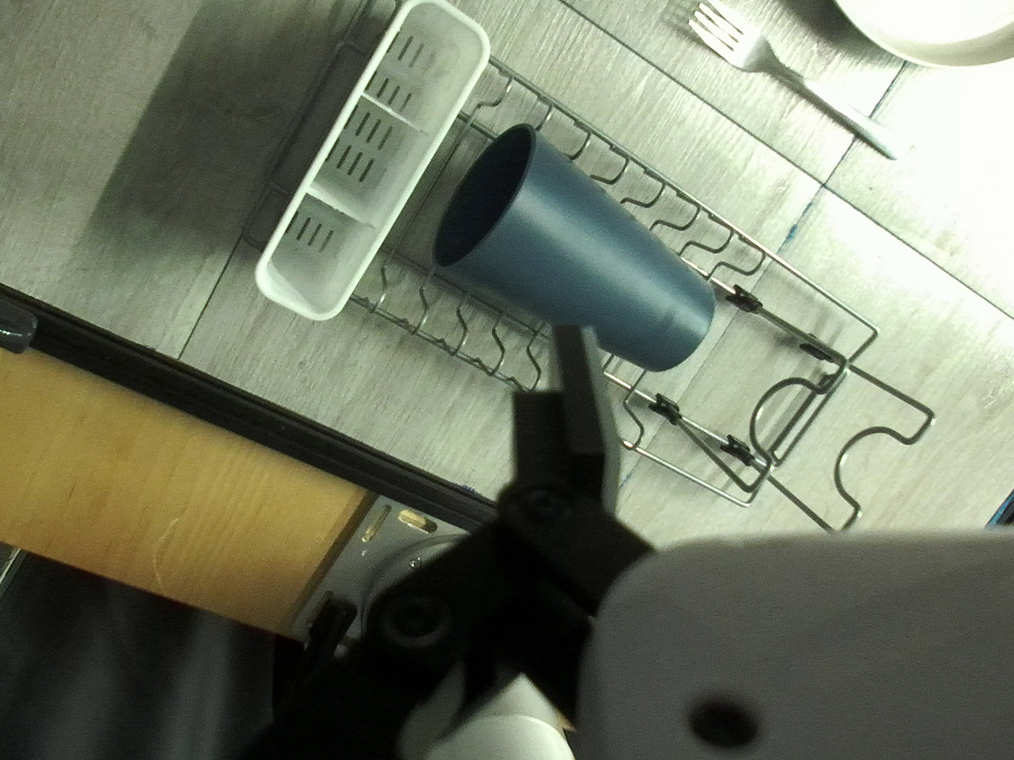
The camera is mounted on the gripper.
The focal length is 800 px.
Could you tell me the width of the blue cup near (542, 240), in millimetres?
73
